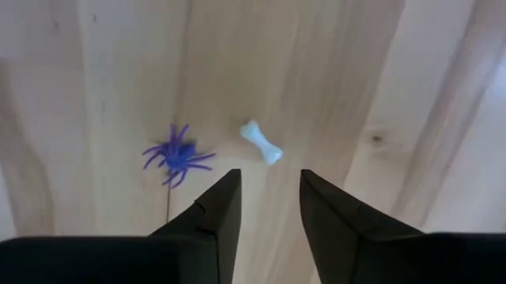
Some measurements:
> Tracing a straight line with your finger from the purple spider toward the white bone, do you move right or left?
Options: right | left
right
> To slip past the purple spider without contact, should the gripper travel along the left or right part of the frame?
Options: right | left
right
